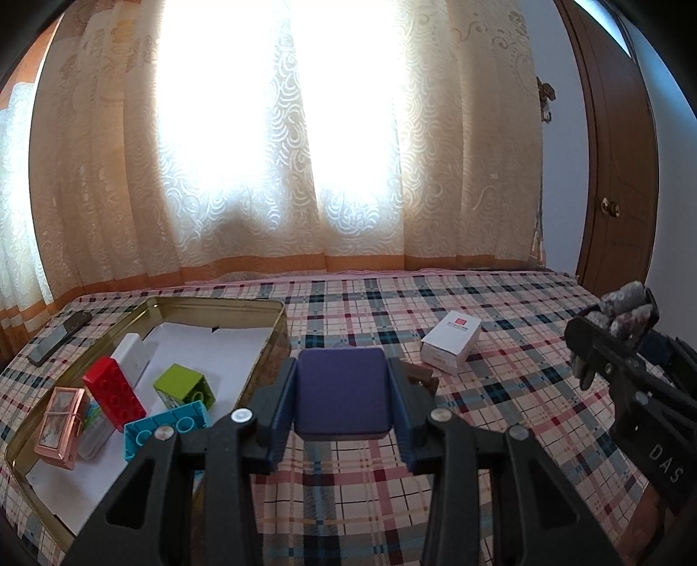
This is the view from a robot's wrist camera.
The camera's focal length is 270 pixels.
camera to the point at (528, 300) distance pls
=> around 36.7 cm
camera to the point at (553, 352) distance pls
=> around 24.4 cm
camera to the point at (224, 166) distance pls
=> around 37.6 cm
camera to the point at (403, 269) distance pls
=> around 48.4 cm
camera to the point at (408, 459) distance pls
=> around 6.9 cm
